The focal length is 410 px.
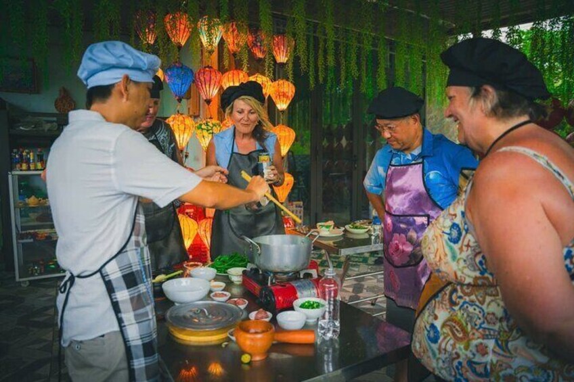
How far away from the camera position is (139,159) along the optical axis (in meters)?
1.39

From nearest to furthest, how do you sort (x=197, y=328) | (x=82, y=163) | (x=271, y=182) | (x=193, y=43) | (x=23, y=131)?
(x=82, y=163) → (x=197, y=328) → (x=193, y=43) → (x=271, y=182) → (x=23, y=131)

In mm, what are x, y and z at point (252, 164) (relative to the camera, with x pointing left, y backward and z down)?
(296, -3467, -224)

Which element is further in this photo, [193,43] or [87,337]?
[193,43]

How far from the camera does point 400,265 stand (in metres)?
2.71

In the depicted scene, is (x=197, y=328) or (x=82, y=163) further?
(x=197, y=328)

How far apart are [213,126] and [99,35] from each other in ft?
10.4

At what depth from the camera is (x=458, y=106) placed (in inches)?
54.6

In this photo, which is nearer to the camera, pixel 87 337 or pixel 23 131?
pixel 87 337

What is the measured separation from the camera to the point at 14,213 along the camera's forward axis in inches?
237

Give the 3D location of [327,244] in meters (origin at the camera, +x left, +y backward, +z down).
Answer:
(-0.39, -3.84, 0.50)

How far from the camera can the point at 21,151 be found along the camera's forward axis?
249 inches

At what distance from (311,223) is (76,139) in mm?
7668

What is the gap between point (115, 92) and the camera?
60.0 inches

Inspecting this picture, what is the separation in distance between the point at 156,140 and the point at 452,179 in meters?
2.12

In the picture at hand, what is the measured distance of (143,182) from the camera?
1405 millimetres

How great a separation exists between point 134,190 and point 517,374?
1.38 meters

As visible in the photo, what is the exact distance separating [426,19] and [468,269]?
263cm

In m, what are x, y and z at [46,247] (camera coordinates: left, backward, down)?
(3.82, -6.48, 0.89)

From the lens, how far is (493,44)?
1.33 metres

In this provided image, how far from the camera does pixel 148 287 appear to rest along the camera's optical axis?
157 cm

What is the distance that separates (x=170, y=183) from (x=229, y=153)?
6.76 ft

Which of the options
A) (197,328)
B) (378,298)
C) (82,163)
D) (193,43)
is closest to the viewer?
(82,163)
